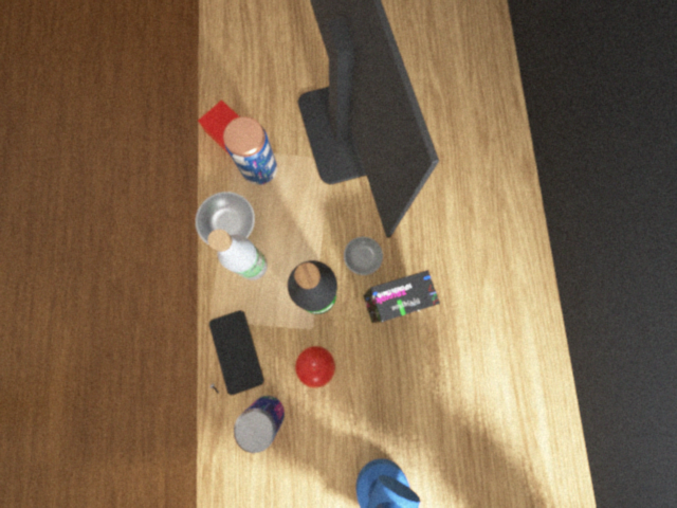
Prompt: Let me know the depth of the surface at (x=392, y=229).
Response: 63.1 centimetres

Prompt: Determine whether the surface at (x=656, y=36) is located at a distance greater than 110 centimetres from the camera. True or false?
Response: false

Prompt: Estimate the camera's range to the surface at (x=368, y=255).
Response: 76.3 centimetres

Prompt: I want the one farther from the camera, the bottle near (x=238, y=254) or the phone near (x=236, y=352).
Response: the phone

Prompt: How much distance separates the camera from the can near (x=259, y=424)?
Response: 58.9 centimetres

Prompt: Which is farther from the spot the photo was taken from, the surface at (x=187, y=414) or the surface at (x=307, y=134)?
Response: the surface at (x=187, y=414)

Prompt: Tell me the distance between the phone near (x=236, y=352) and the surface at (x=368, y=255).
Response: 31.9 centimetres

